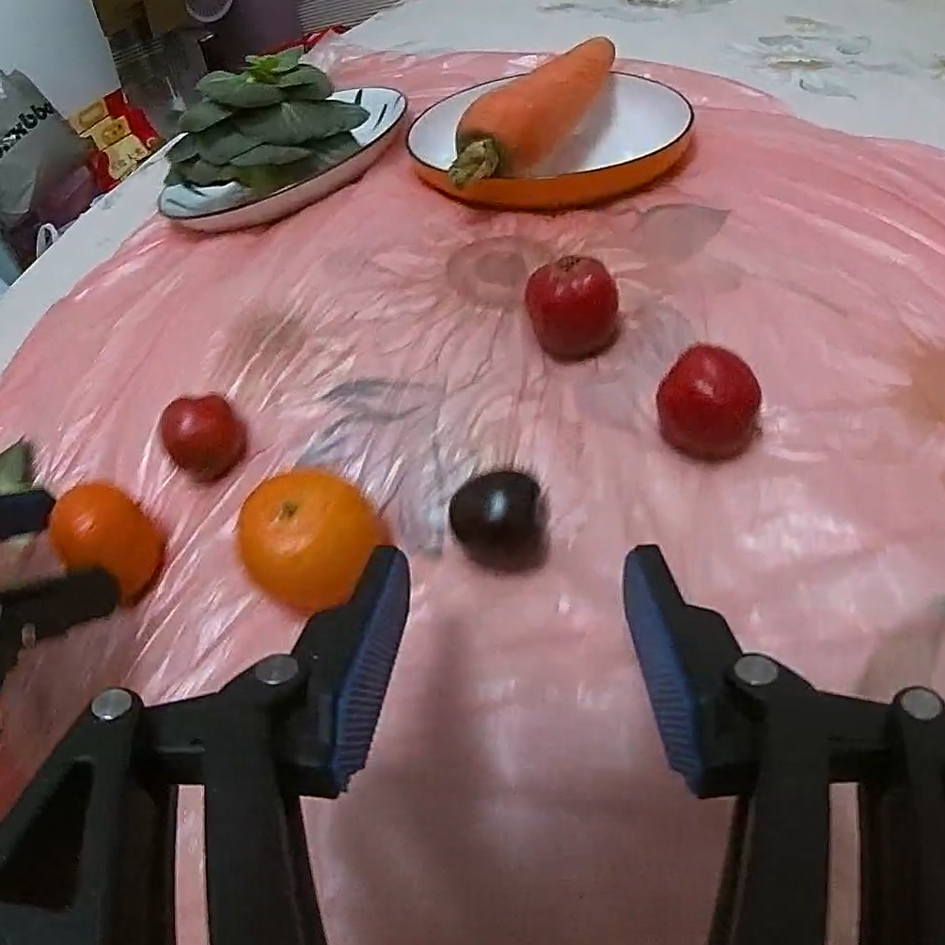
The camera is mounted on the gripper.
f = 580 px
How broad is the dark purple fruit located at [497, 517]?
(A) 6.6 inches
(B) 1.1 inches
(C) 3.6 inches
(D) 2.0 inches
B
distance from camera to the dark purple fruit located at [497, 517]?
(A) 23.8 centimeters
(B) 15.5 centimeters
B
